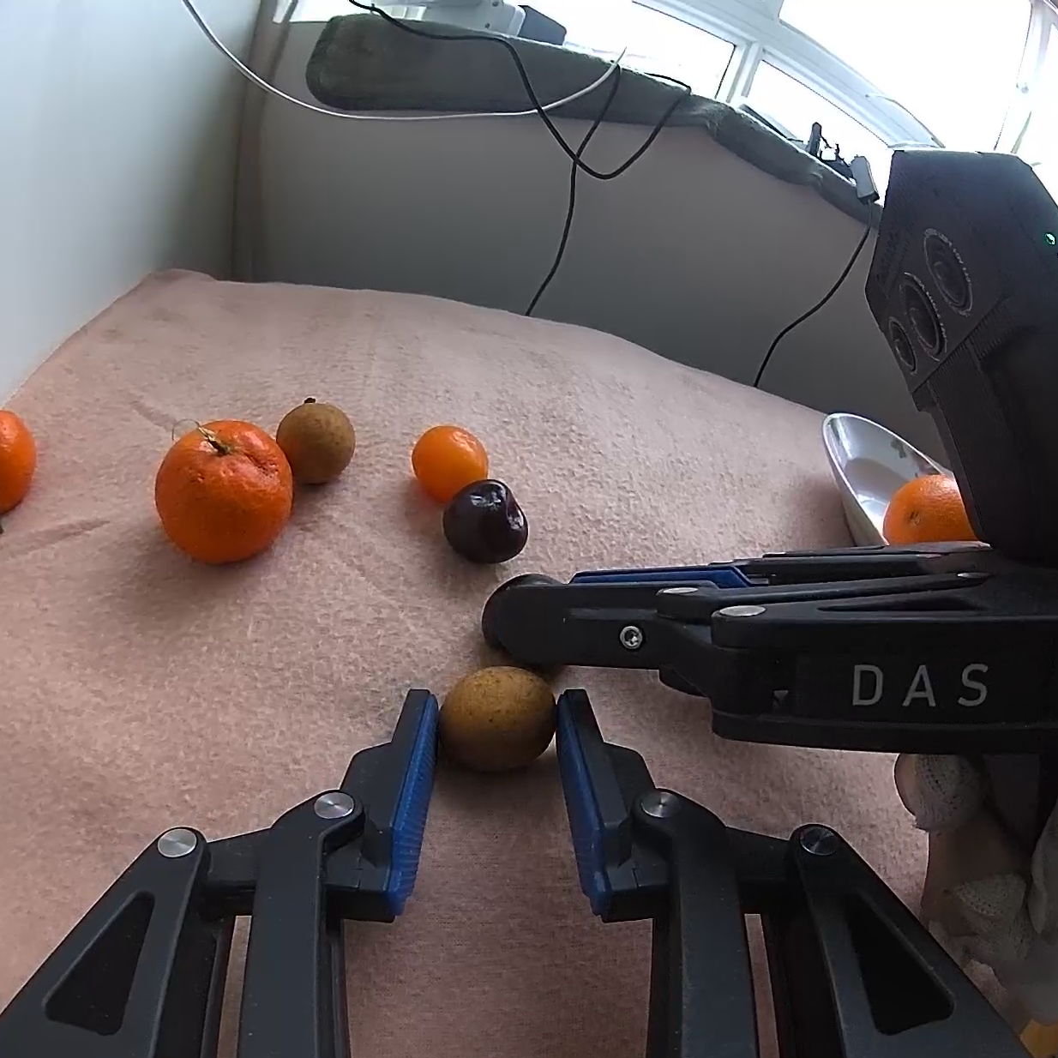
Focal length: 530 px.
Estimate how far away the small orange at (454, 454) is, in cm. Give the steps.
Physical span: about 2.4 cm
Opposite edges: (416, 478), (479, 440)
Apparent span = sqrt((479 - 416)^2 + (478 - 440)^2) = 74 px
Distance from the camera = focal length * physical span / apparent span = 530 * 2.4 / 74 = 17.2 cm
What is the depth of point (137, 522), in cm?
13.8
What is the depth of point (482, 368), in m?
0.235
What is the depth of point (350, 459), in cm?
16.7
